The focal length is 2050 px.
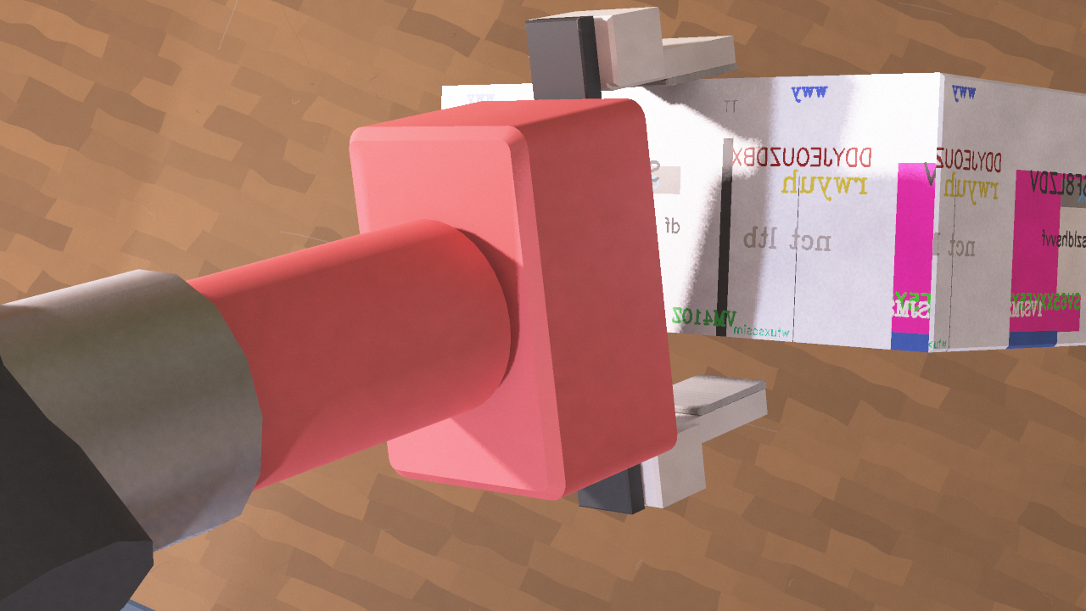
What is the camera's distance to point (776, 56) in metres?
1.551

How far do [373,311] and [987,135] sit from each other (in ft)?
0.522

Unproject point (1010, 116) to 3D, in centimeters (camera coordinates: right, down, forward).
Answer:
(11.3, -4.6, 49.6)

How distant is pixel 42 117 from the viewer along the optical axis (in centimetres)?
154.0

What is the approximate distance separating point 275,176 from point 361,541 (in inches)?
11.12

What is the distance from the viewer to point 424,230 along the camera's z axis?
0.456 metres

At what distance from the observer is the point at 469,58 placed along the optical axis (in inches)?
61.06

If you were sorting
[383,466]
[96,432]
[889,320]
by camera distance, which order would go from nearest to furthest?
1. [96,432]
2. [889,320]
3. [383,466]

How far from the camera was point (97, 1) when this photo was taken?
1.564 m

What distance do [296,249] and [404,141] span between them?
1.054 metres

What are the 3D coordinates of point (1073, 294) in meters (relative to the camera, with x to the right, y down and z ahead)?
(0.136, -0.003, 0.525)

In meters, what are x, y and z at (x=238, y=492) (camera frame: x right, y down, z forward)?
(-0.059, 0.037, 0.401)

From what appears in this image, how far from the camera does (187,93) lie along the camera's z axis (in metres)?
1.545

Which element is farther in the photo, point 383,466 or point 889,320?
point 383,466

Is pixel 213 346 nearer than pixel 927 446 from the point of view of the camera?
Yes

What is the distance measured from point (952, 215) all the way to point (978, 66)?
1.106 meters

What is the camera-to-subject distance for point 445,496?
4.806ft

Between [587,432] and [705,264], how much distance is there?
72 mm

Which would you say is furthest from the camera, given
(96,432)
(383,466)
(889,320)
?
(383,466)

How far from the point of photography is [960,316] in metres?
0.484

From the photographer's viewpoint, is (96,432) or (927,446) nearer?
(96,432)

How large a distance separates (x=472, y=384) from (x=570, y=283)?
3.2 cm

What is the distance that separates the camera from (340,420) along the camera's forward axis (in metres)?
0.422
